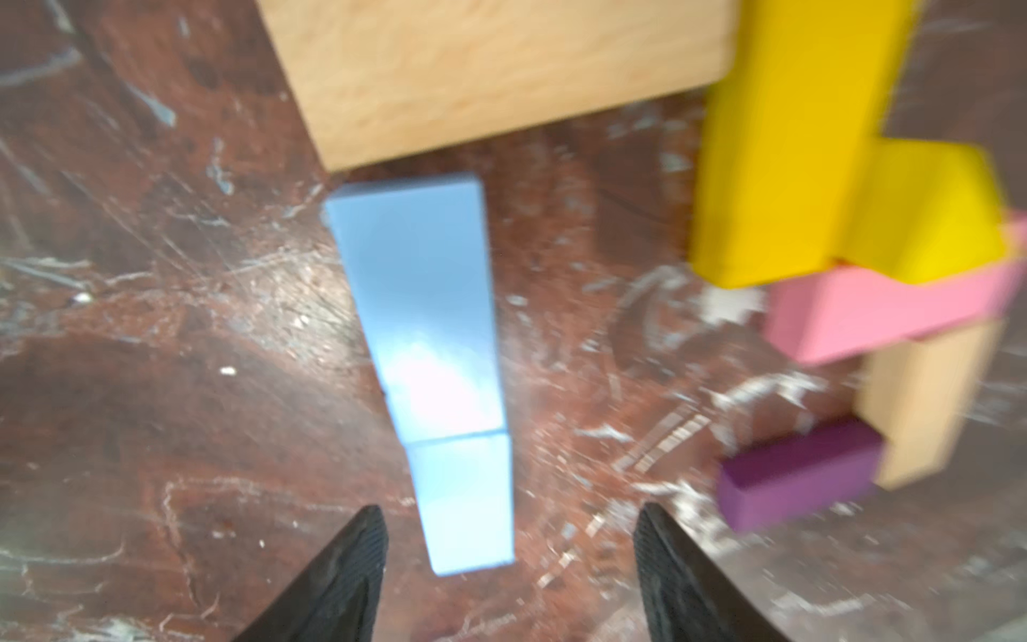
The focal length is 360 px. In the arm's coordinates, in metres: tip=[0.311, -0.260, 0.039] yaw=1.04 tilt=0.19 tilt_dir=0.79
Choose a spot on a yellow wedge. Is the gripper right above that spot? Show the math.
Yellow wedge: pixel (924, 212)
Going straight down, the gripper lands at: (503, 475)
Gap right in the picture ≈ 0.085 m
Gap up in the picture ≈ 0.073 m
Picture right, in the arm's axes = (cos(yaw), sin(yaw)) = (cos(1.04), sin(1.04)) = (0.506, 0.862)
Picture up, in the arm's axes = (-sin(yaw), cos(yaw)) = (-0.862, 0.506)
Move = gap right * picture right + gap up * picture up = 0.085 * (0.506, 0.862) + 0.073 * (-0.862, 0.506) = (-0.020, 0.110) m
New position = tip + move = (0.311, -0.260) + (-0.020, 0.110) = (0.291, -0.150) m
Length of the move = sqrt((-0.020)^2 + 0.110^2) = 0.112 m
Lined up (within 0.02 m)? 0.112 >= 0.02, so no
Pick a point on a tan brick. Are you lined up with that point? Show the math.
Tan brick: pixel (501, 73)
Going straight down, the gripper lands at: (503, 475)
Gap right in the picture ≈ 0.001 m
Gap up in the picture ≈ 0.095 m
Picture right, in the arm's axes = (cos(yaw), sin(yaw)) = (cos(1.04), sin(1.04)) = (0.506, 0.862)
Picture up, in the arm's axes = (-sin(yaw), cos(yaw)) = (-0.862, 0.506)
Move = gap right * picture right + gap up * picture up = 0.001 * (0.506, 0.862) + 0.095 * (-0.862, 0.506) = (-0.081, 0.049) m
New position = tip + move = (0.311, -0.260) + (-0.081, 0.049) = (0.230, -0.211) m
Length of the move = sqrt((-0.081)^2 + 0.049^2) = 0.095 m
Lined up (within 0.02 m)? 0.095 >= 0.02, so no
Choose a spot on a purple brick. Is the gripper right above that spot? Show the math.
Purple brick: pixel (801, 477)
Going straight down, the gripper lands at: (503, 475)
Gap right in the picture ≈ 0.114 m
Gap up in the picture ≈ -0.026 m
Picture right, in the arm's axes = (cos(yaw), sin(yaw)) = (cos(1.04), sin(1.04)) = (0.506, 0.862)
Picture up, in the arm's axes = (-sin(yaw), cos(yaw)) = (-0.862, 0.506)
Move = gap right * picture right + gap up * picture up = 0.114 * (0.506, 0.862) + (-0.026) * (-0.862, 0.506) = (0.080, 0.085) m
New position = tip + move = (0.311, -0.260) + (0.080, 0.085) = (0.391, -0.175) m
Length of the move = sqrt(0.080^2 + 0.085^2) = 0.117 m
Lined up (within 0.02 m)? 0.117 >= 0.02, so no
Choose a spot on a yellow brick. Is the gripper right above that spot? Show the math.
Yellow brick: pixel (779, 140)
Going straight down, the gripper lands at: (503, 475)
Gap right in the picture ≈ 0.059 m
Gap up in the picture ≈ 0.085 m
Picture right, in the arm's axes = (cos(yaw), sin(yaw)) = (cos(1.04), sin(1.04)) = (0.506, 0.862)
Picture up, in the arm's axes = (-sin(yaw), cos(yaw)) = (-0.862, 0.506)
Move = gap right * picture right + gap up * picture up = 0.059 * (0.506, 0.862) + 0.085 * (-0.862, 0.506) = (-0.043, 0.094) m
New position = tip + move = (0.311, -0.260) + (-0.043, 0.094) = (0.268, -0.166) m
Length of the move = sqrt((-0.043)^2 + 0.094^2) = 0.103 m
Lined up (within 0.02 m)? 0.103 >= 0.02, so no
